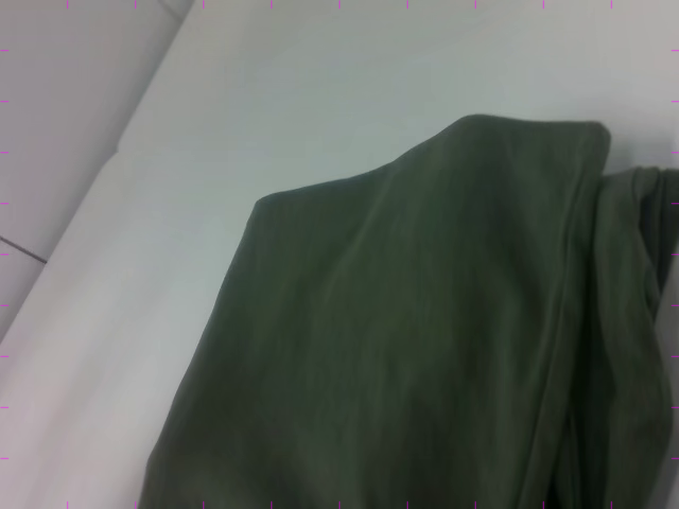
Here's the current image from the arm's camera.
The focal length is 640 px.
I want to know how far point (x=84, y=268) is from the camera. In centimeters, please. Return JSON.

{"value_cm": 68.8}

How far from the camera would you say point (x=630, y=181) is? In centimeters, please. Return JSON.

{"value_cm": 24.2}

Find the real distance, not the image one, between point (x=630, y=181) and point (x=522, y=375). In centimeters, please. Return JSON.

{"value_cm": 8.4}

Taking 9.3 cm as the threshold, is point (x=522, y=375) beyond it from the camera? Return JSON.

{"value": true}

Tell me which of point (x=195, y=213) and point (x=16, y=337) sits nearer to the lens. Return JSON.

{"value": "point (x=195, y=213)"}

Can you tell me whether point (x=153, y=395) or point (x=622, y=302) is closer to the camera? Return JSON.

{"value": "point (x=622, y=302)"}

